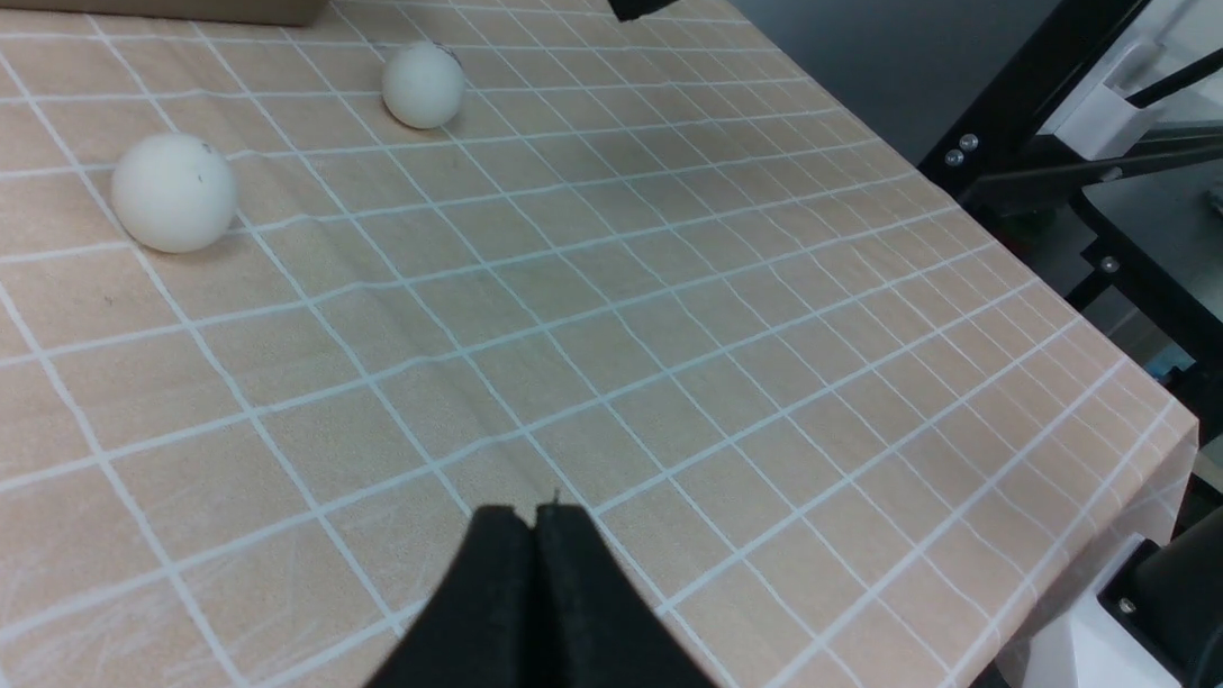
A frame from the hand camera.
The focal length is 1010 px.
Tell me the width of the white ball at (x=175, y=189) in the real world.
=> 1.5 in
